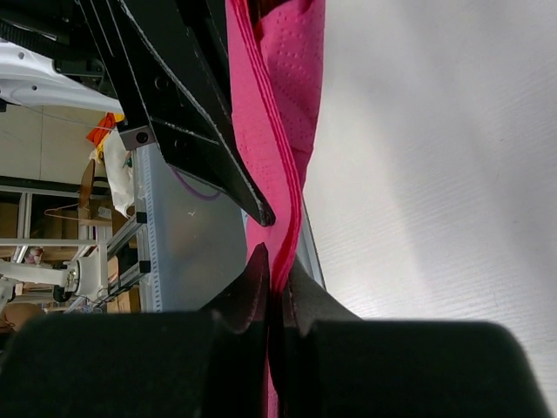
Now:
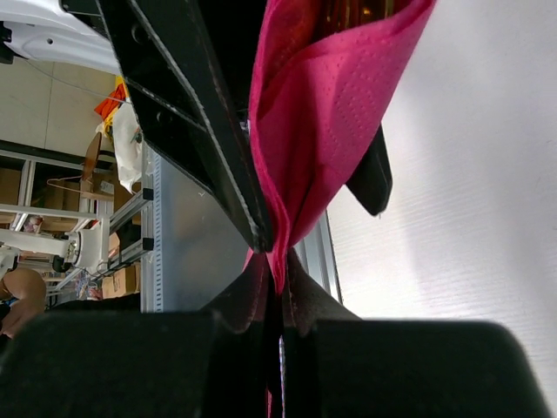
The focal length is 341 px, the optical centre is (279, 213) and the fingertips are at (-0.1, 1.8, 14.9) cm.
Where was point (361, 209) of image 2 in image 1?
[342, 216]
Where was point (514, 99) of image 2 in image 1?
[467, 103]
